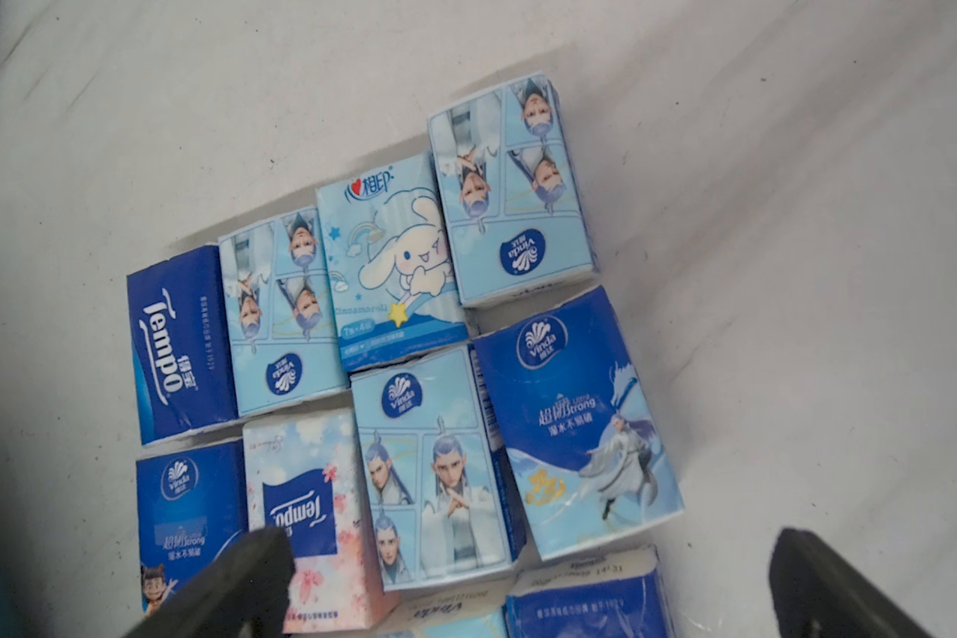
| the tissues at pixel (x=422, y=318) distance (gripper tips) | 10.9 centimeters. |
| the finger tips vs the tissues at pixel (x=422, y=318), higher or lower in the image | Lower. |
